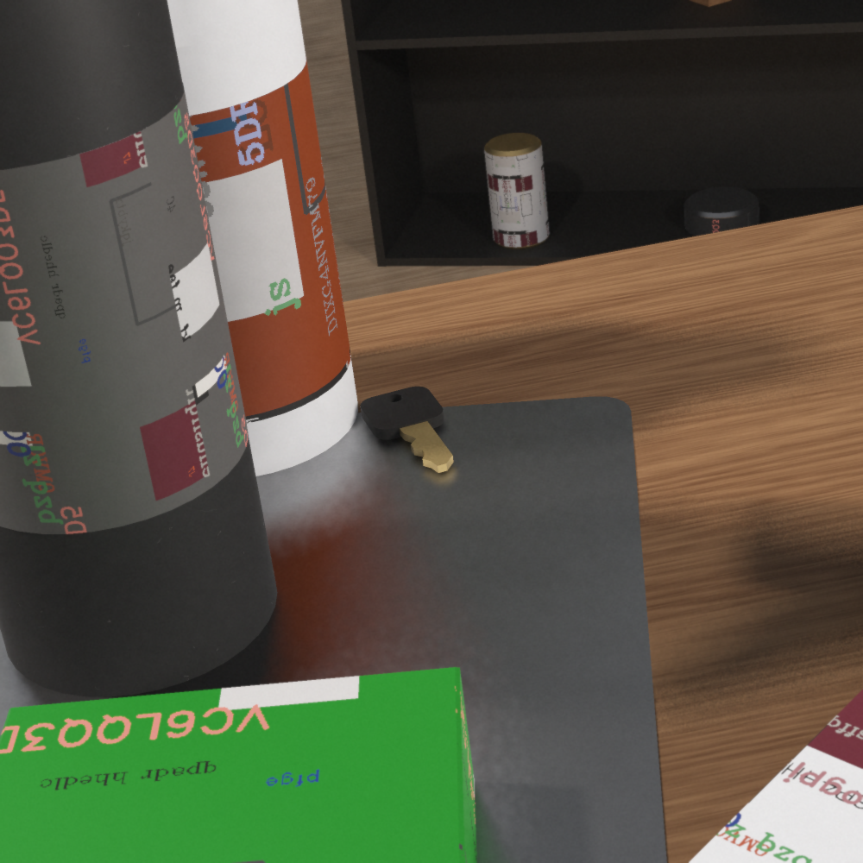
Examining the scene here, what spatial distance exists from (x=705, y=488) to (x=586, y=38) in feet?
5.175

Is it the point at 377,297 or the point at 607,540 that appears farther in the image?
the point at 377,297

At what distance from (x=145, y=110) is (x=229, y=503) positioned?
0.084 meters

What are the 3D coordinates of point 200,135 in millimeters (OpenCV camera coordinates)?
(-51, -65, 396)

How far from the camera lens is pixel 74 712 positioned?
320 millimetres

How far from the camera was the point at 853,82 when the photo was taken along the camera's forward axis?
2081mm

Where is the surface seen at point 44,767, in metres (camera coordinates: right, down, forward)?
(-0.066, 0.058, 0.307)

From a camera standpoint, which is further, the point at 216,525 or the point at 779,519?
the point at 779,519

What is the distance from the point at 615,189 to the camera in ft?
7.272

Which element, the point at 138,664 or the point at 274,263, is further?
the point at 274,263

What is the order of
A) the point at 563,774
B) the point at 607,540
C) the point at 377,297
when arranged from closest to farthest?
the point at 563,774, the point at 607,540, the point at 377,297

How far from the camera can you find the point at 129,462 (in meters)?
0.343

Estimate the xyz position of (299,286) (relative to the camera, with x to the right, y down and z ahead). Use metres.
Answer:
(-0.031, -0.034, 0.424)

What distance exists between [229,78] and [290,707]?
150 millimetres

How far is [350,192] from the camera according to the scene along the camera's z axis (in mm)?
2340

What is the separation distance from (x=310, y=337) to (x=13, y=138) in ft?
0.436

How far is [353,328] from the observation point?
506 mm

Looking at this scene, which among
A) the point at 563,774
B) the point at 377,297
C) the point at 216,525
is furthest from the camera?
the point at 377,297

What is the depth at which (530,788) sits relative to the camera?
32.9 cm

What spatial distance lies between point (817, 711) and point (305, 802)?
0.345ft

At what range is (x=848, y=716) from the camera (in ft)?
0.935

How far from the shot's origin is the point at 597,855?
0.312 metres

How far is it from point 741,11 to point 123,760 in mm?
1739
